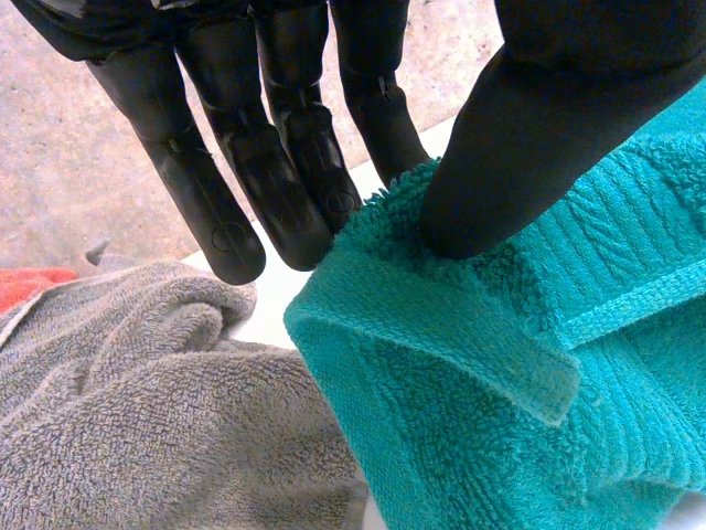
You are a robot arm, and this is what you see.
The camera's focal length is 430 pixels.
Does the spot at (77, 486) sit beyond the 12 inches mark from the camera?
No.
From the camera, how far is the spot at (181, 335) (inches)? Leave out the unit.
10
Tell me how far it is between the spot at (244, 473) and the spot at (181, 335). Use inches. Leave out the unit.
4
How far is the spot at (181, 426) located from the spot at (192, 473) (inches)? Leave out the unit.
1
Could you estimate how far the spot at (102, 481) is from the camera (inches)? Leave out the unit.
7
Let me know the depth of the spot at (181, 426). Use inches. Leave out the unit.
8
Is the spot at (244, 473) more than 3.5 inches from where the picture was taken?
Yes.
